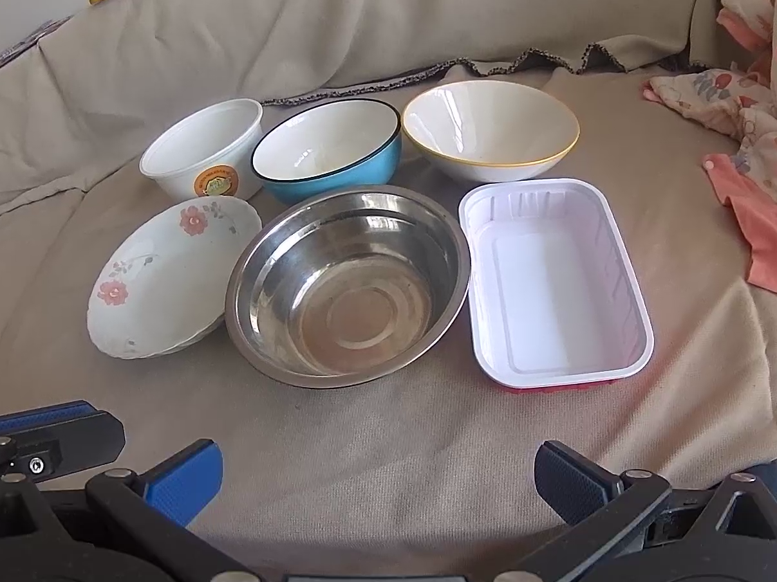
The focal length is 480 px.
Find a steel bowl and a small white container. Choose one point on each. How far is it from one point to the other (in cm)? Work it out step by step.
Steel bowl: at (355, 280), depth ≈ 38.2 cm
Small white container: at (212, 135), depth ≈ 51.4 cm
Gap in the image plane ≈ 26.2 cm
Depth gap = 51.4 - 38.2 = 13.2 cm
Straight-line distance = √(gap in the image plane² + depth gap²) = √(26.2² + 13.2²) = 29.3 cm
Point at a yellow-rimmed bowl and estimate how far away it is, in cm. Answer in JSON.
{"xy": [480, 129], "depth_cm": 42.0}
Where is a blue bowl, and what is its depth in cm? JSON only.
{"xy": [340, 143], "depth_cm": 44.6}
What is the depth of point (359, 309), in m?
0.366
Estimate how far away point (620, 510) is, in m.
0.075
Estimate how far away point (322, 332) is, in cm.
36.3
